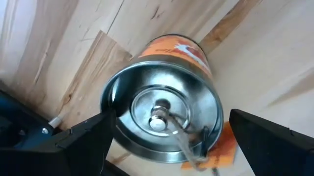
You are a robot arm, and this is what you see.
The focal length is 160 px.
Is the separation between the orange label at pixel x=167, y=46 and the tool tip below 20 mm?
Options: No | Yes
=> No
